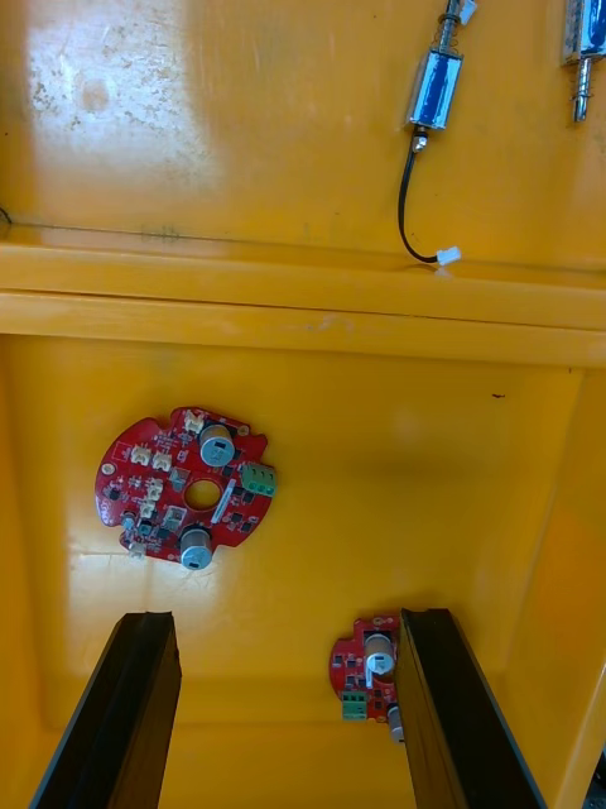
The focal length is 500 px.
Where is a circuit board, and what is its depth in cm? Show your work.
Location: (145, 482)
Endpoints: (96, 505), (262, 465)
Span in the image = sqrt((262 - 96)^2 + (505 - 465)^2) = 171 px
Actual span: about 8.7 cm
Depth = focal length * actual span / span in the image = 500 * 8.7 / 171 = 25.4 cm
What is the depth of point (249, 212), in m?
0.229
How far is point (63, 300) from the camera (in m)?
0.172
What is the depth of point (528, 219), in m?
0.239
